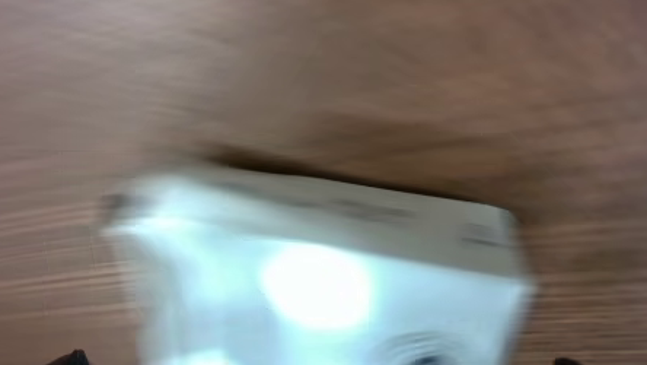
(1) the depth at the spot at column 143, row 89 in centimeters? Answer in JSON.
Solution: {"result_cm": 10.5}
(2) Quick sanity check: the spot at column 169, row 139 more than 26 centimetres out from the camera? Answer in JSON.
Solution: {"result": false}
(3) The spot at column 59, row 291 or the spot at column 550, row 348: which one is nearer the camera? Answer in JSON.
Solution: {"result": "spot at column 550, row 348"}
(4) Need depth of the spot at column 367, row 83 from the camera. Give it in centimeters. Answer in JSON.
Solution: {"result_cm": 9.5}
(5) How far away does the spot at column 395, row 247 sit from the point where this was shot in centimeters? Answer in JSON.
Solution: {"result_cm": 9.1}
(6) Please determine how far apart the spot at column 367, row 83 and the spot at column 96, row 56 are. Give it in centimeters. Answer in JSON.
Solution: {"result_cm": 5.9}
